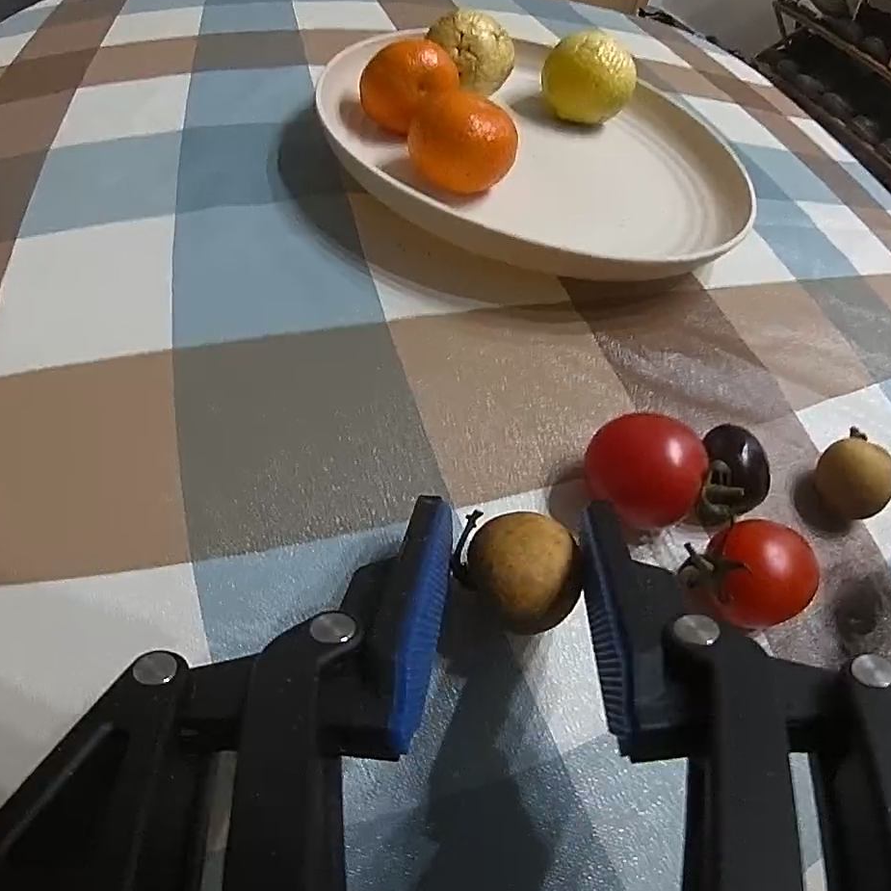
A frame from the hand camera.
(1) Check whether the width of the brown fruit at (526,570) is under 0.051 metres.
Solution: Yes.
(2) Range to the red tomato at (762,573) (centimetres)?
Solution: 12.6 centimetres.
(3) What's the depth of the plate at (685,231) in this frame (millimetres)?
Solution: 251 millimetres.
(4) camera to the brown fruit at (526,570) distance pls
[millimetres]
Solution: 112 millimetres.
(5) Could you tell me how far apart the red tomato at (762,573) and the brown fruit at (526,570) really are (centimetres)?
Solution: 5.9 centimetres.
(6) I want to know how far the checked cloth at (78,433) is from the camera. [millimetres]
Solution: 124 millimetres.
